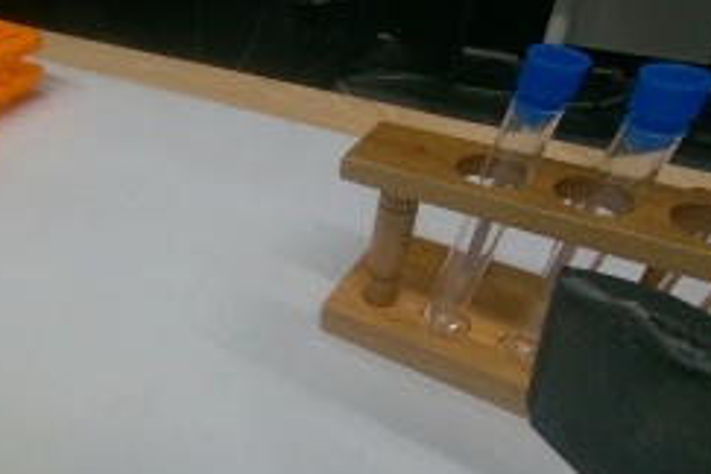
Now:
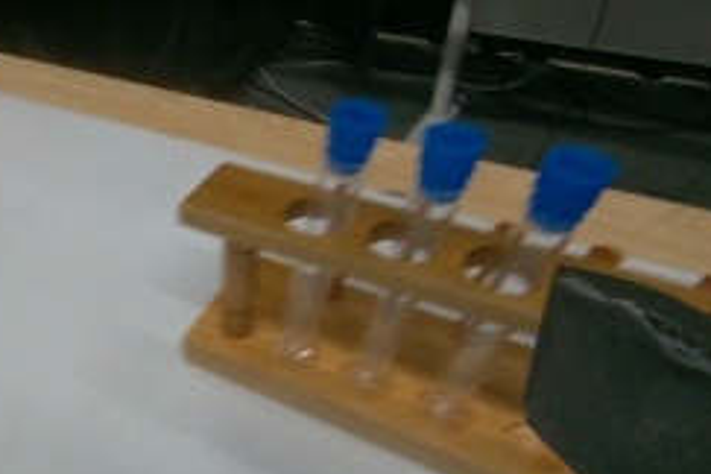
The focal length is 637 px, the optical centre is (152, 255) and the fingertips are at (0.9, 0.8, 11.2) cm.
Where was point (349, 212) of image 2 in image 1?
[530, 168]
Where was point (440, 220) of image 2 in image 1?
[640, 179]
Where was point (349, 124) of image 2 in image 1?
[548, 65]
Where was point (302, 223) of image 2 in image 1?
[476, 179]
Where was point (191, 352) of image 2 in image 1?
[330, 321]
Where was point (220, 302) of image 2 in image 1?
[364, 269]
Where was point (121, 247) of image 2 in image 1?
[244, 220]
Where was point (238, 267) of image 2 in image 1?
[392, 227]
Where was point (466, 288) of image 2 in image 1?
[676, 240]
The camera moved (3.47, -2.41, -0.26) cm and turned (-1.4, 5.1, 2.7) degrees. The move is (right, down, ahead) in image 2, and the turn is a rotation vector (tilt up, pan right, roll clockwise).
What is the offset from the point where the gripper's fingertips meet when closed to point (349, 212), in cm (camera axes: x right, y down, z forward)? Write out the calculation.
In image 1: (530, 168)
Lens distortion: small
Without the rotation = (530, 168) rotated by (1.4, -5.1, -2.7) degrees = (454, 141)
Parallax in x = 454 − 349 = 105 px
Pixels from centre = 454 − 152 = 302 px
Depth = (focal length × move right − pixels from centre × move ahead) / parallax = (637 × 3.47 − 302 × (-0.26)) / 105 = (2210.39 − (-78.52)) / 105 = 2288.91 / 105 = 21.8 cm
Right of the camera = (x − centre x) × depth / focal length = (349 − 152) × 21.8 / 637 = 6.7 cm
Down from the camera = (y − centre y) × depth / focal length = (212 − 255) × 21.8 / 637 = -1.5 cm
Offset = (right, down, depth) − fingertips = (6.7, -1.5, 21.8) − (0.9, 0.8, 11.2) = (5.8, -2.3, 10.6) cm
Would the fingertips close on that exact spot? no
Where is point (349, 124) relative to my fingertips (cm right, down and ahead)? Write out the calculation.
In image 1: (548, 65)
Lens distortion: small
Without the rotation = (548, 65) rotated by (1.4, -5.1, -2.7) degrees = (467, 41)
Parallax in x = 467 − 349 = 118 px
Pixels from centre = 467 − 152 = 315 px
Depth = (focal length × move right − pixels from centre × move ahead) / parallax = (637 × 3.47 − 315 × (-0.26)) / 118 = (2210.39 − (-81.9)) / 118 = 2292.29 / 118 = 19.4 cm
Right of the camera = (x − centre x) × depth / focal length = (349 − 152) × 19.4 / 637 = 6.0 cm
Down from the camera = (y − centre y) × depth / focal length = (124 − 255) × 19.4 / 637 = -4.0 cm
Offset = (right, down, depth) − fingertips = (6.0, -4.0, 19.4) − (0.9, 0.8, 11.2) = (5.1, -4.8, 8.2) cm
Would the fingertips close on that exact spot? no
